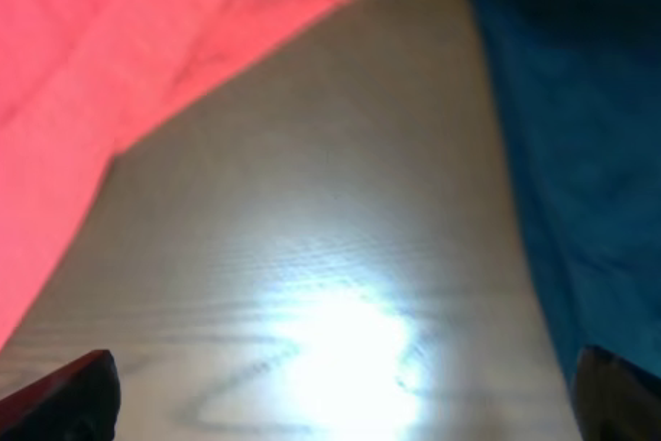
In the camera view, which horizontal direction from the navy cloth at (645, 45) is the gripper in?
Left
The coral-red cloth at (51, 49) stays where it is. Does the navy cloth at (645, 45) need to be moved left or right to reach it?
Left
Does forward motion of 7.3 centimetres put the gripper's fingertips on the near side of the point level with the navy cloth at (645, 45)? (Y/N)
Y
